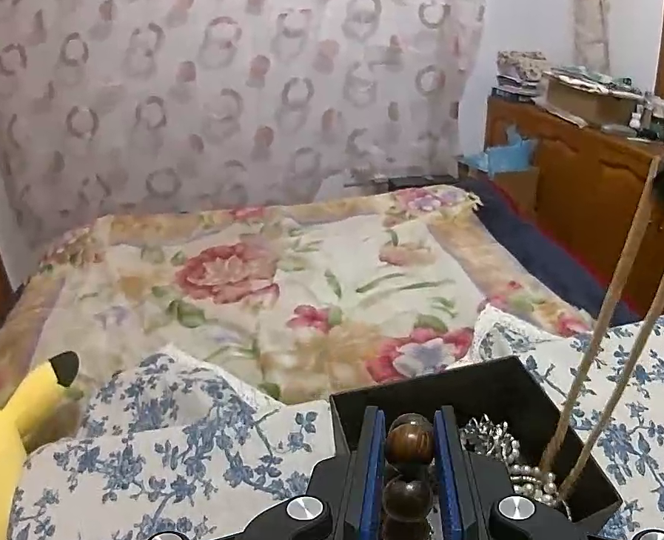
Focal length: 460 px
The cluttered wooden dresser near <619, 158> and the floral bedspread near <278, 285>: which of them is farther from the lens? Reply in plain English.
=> The cluttered wooden dresser is further.
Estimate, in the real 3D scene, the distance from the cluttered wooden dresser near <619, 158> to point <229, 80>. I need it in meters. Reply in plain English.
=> approx 1.59 m
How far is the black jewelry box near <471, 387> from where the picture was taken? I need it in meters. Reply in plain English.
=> It's roughly 0.28 m from the lens.
